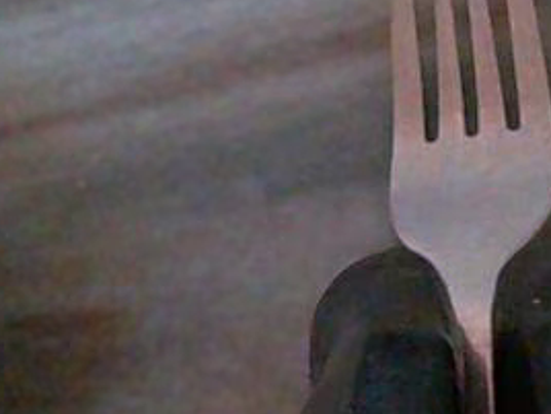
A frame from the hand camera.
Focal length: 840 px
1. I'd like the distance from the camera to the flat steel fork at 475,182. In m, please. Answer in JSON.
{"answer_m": 0.114}
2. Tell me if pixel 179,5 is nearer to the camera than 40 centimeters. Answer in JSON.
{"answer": true}
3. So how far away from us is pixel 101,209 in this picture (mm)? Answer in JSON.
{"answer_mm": 133}
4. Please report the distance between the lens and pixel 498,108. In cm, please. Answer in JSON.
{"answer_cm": 12.2}
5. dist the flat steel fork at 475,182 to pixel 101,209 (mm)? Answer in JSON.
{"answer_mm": 58}
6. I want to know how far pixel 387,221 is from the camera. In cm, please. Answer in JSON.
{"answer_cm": 11.3}
